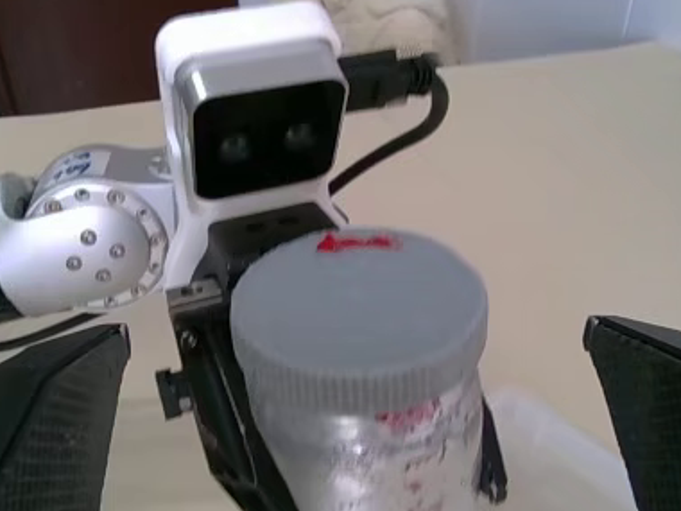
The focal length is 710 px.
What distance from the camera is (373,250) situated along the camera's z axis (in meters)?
0.153

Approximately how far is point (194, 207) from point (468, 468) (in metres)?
0.105

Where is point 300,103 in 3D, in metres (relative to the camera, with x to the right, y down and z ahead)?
(-0.011, -0.039, 0.184)

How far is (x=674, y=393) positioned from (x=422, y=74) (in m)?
0.157

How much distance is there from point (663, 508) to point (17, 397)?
2.96 inches

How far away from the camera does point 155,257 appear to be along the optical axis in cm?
25.8

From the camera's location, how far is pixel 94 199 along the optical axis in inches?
9.59

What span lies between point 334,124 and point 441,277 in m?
0.068

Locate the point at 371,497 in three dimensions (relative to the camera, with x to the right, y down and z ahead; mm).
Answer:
(6, 47, 136)

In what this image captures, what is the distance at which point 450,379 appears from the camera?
0.417ft

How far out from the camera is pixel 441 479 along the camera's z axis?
139 mm

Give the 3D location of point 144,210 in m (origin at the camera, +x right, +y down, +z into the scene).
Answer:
(-0.070, -0.016, 0.250)

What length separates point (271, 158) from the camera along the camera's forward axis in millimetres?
194

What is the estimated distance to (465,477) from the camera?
0.478 ft

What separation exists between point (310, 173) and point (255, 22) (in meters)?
0.044

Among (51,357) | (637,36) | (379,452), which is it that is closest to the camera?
(51,357)

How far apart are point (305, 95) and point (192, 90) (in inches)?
1.16

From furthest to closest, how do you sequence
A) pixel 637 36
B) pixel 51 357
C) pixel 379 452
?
pixel 637 36
pixel 379 452
pixel 51 357

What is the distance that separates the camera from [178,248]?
0.707 feet

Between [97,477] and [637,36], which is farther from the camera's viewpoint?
[637,36]

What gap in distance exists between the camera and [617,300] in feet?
1.463

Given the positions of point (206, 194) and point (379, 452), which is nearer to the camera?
point (379, 452)

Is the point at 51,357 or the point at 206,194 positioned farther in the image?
the point at 206,194
